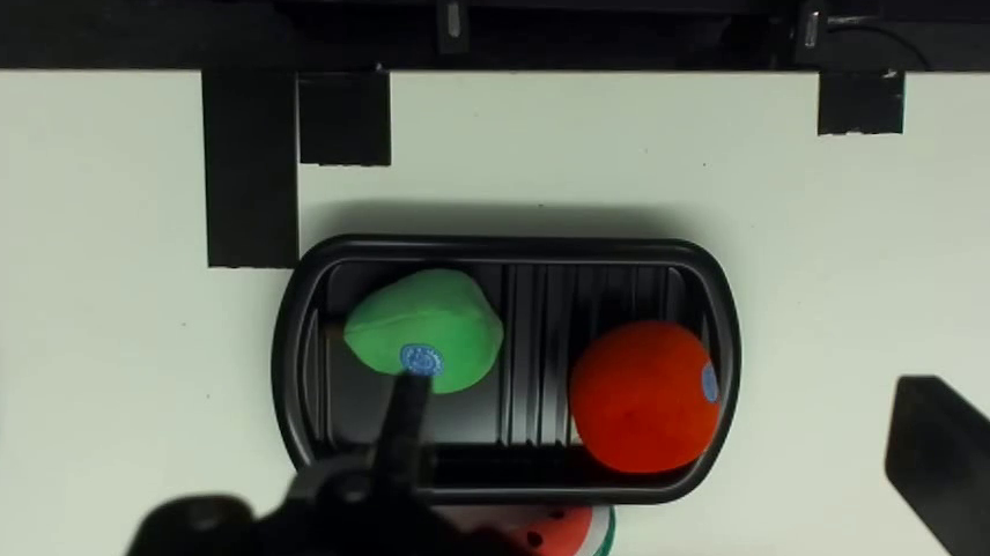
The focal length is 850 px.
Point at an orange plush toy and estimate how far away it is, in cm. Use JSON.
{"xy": [643, 399], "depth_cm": 42.2}
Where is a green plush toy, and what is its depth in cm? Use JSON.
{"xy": [430, 328], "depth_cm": 42.5}
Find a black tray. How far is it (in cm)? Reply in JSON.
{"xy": [501, 249], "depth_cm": 45.4}
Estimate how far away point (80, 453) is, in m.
0.49
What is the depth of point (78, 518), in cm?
50.0
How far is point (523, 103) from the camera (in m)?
0.47
